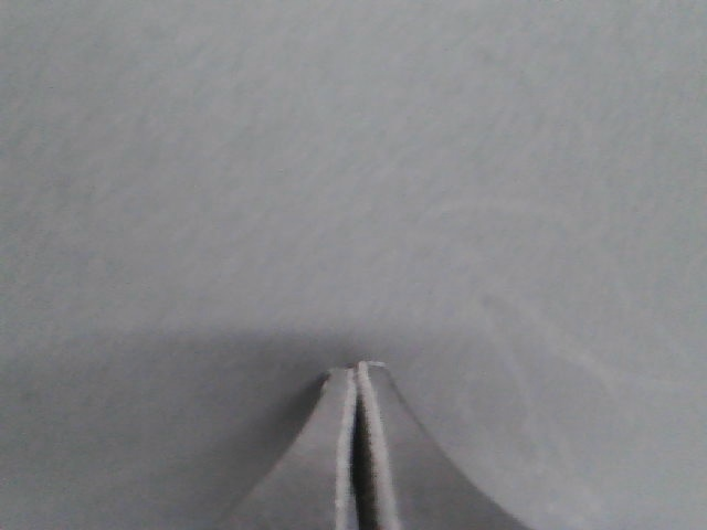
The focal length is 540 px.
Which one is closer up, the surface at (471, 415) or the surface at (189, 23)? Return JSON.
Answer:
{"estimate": "surface at (189, 23)"}
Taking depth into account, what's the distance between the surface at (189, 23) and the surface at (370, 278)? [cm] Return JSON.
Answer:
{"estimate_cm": 5.8}
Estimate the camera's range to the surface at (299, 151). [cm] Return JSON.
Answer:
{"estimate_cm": 10.3}
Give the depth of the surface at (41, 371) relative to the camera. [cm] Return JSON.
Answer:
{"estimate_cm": 9.9}
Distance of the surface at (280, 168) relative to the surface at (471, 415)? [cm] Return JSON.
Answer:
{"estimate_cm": 7.1}
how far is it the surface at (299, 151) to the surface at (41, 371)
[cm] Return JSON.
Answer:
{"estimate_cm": 6.2}
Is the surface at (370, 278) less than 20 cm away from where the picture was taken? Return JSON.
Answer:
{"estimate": true}
